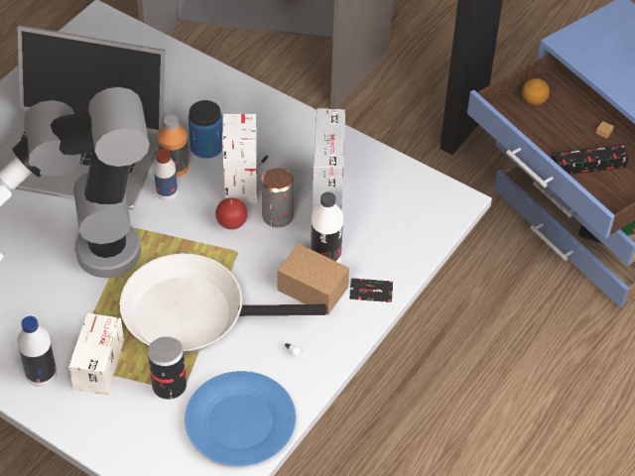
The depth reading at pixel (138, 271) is 2.9 m.
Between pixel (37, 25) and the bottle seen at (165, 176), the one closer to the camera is the bottle seen at (165, 176).
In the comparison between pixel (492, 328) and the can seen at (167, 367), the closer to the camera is the can seen at (167, 367).
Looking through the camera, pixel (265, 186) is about 2.9 m away.
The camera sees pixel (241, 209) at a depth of 3.0 m.
